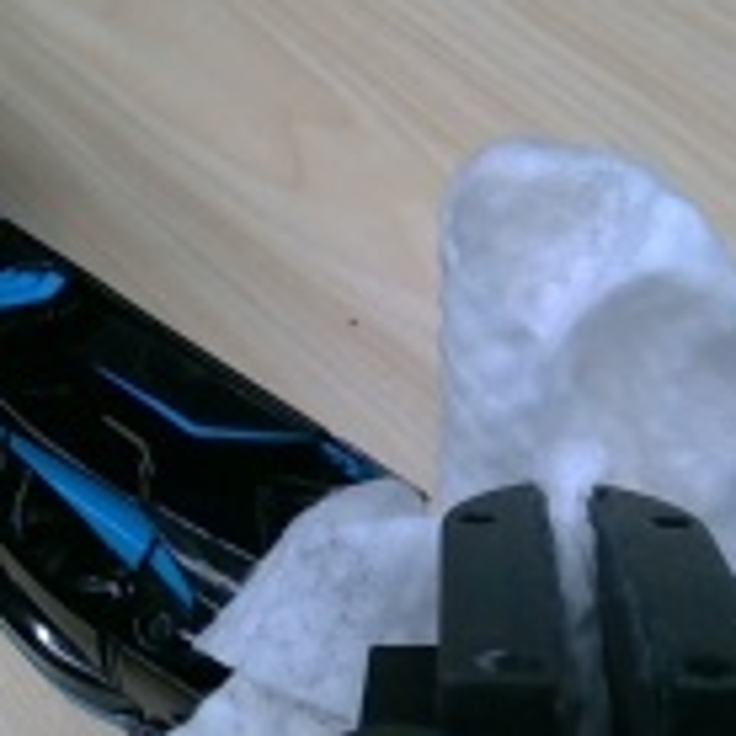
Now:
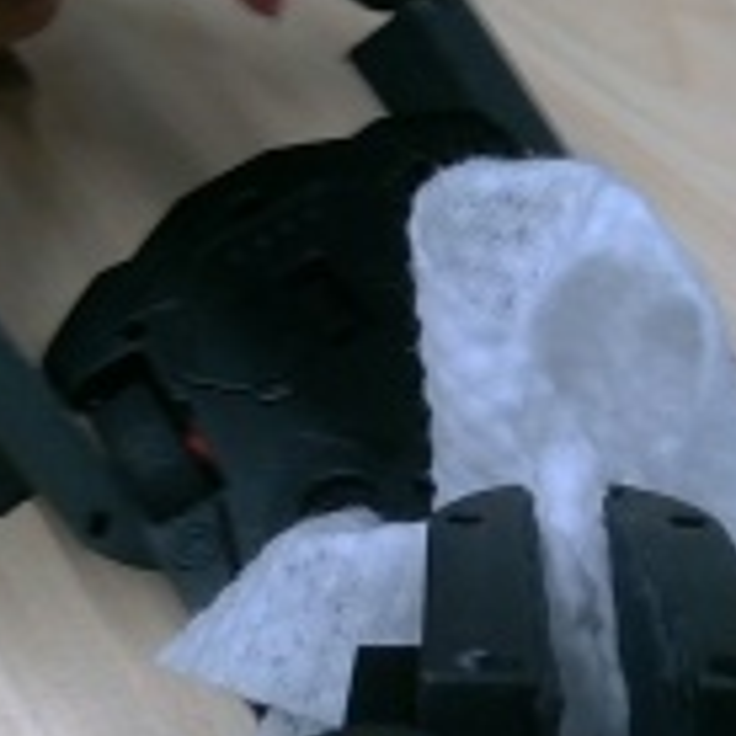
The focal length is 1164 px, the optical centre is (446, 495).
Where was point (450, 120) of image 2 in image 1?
moved
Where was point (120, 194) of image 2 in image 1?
out of view
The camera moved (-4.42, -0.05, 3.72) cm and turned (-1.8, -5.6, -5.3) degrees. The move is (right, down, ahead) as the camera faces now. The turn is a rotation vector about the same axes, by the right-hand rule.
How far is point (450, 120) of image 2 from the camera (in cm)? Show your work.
Same point in image 1: it moved, so can't triangulate
Depth ≈ 16.1 cm
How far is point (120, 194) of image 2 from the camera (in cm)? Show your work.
Same point in image 1: out of view, so can't triangulate
Depth ≈ 20.2 cm
